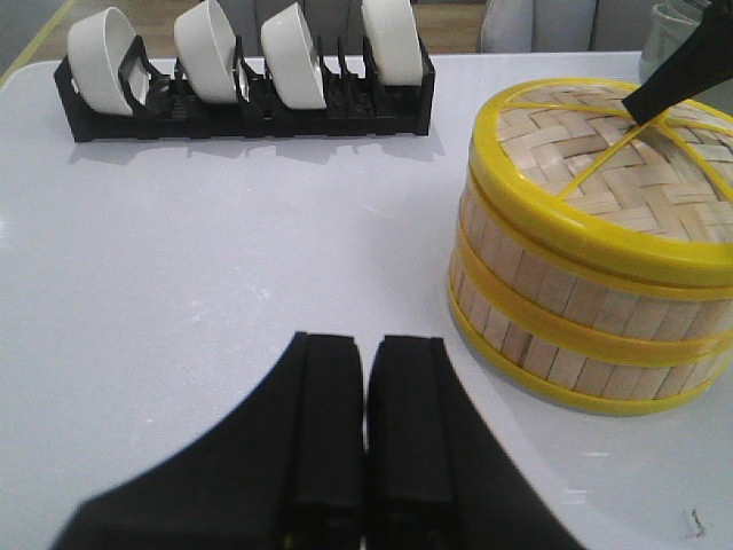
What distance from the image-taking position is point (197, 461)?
7.2 centimetres

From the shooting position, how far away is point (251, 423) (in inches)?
3.16

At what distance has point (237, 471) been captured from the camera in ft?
0.231

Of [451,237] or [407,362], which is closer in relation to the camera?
[407,362]

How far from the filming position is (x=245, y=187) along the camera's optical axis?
0.581 meters

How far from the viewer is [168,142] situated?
2.094ft

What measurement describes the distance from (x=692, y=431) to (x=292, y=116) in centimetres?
48.9

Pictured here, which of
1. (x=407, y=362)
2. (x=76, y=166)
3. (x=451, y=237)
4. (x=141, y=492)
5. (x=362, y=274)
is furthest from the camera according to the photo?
(x=76, y=166)

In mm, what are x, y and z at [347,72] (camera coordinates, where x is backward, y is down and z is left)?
(-719, -226, 25)

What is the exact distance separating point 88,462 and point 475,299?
276mm

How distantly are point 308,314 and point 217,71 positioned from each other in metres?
0.312

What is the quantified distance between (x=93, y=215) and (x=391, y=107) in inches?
13.55

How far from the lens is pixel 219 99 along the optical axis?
2.081 feet

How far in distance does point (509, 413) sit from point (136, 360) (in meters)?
0.269

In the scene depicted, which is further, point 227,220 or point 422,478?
point 227,220

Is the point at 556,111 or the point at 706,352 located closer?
the point at 706,352

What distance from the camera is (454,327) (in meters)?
0.447

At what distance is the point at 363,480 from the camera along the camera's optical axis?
0.254 feet

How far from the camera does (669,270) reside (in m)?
0.303

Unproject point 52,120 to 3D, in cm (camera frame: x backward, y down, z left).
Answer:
(-66.5, -15.1, 37.0)

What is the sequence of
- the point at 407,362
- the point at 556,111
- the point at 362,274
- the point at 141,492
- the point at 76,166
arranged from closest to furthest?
the point at 141,492 < the point at 407,362 < the point at 556,111 < the point at 362,274 < the point at 76,166

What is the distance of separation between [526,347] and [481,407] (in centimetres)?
5.2

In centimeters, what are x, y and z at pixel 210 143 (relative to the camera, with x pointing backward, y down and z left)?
(-64.2, -12.0, 17.9)
